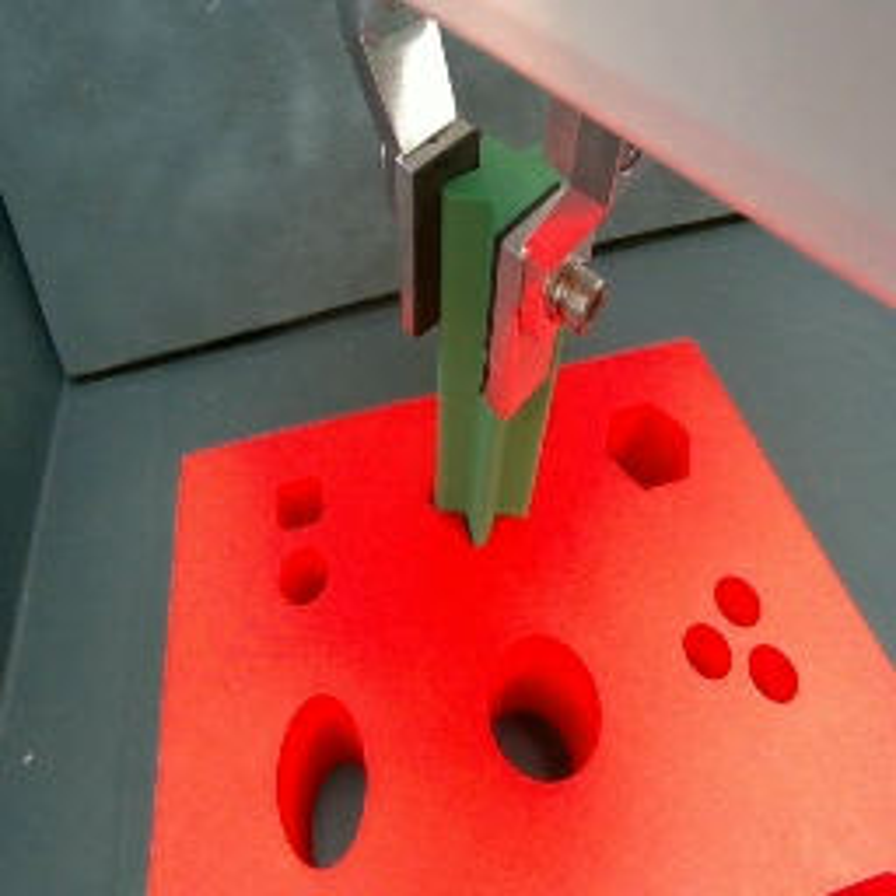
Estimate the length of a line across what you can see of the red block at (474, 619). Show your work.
Actual size ≈ 23.6 cm
Opposite edges: (173, 619), (859, 619)
Size in the image = 859 − 173 = 686 px
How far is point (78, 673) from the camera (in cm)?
23.2
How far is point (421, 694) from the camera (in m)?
0.18
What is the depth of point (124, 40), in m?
0.30
